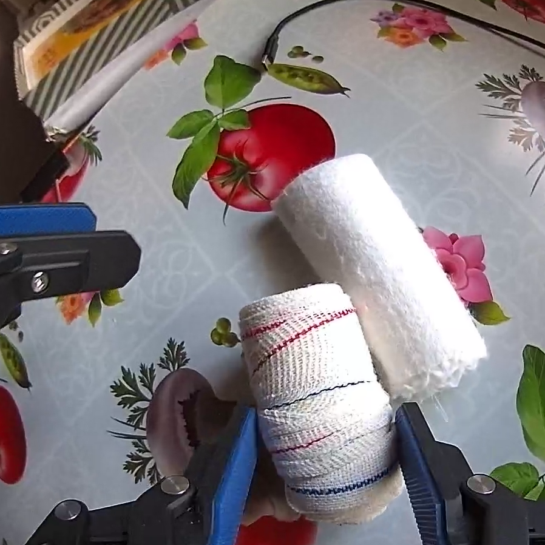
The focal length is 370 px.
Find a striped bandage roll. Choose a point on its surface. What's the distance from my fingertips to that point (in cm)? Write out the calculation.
Where the fingertips would meet: at (327, 419), depth ≈ 12.9 cm
Striped bandage roll: at (323, 403), depth ≈ 10.7 cm
Ahead = object depth − fingertip depth = 10.7 − 12.9 = -2.2 cm
Right of the fingertips ≈ -0.1 cm
Down from the fingertips ≈ -1.1 cm
Total distance = √(ahead² + right² + down²) = √((-2.2)² + (-0.1)² + (-1.1)²) = 2.5 cm
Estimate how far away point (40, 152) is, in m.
0.218
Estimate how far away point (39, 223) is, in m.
0.106
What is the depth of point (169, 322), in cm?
16.6
